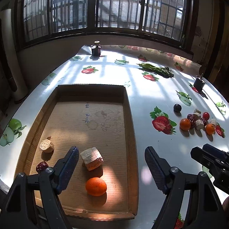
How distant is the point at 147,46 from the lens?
1.081 meters

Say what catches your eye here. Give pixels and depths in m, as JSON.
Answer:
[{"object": "red date", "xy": [41, 166], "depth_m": 0.143}, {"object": "shallow cardboard tray", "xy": [131, 123], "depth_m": 0.210}]

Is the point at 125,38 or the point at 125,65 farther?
the point at 125,38

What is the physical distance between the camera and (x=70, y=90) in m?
0.294

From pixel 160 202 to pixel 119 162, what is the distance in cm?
11.3

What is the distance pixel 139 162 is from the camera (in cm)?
18.8

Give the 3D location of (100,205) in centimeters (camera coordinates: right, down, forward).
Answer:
(-2.2, 14.3, 12.7)

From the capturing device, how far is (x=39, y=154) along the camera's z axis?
0.566 feet

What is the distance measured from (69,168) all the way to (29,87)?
221.7cm

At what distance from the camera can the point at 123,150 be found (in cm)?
20.1

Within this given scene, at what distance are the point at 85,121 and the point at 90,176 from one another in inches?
4.90

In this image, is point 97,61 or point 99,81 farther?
point 97,61

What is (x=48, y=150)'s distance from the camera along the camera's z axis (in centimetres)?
17.2

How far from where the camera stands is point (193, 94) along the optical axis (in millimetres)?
390

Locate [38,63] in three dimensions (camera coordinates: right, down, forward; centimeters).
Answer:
(-118.8, -81.0, 124.6)

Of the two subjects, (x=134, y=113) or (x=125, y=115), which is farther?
(x=134, y=113)

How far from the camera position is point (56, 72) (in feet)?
1.273

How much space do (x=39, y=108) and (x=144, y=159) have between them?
0.310 metres
